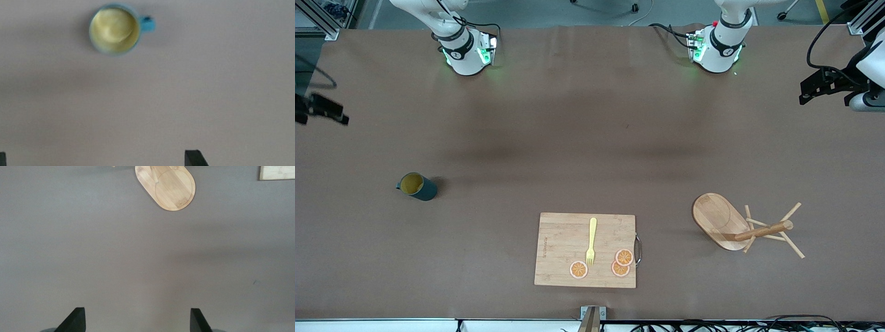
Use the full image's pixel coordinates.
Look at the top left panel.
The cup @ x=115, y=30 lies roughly 41.7 cm from the fingertips.
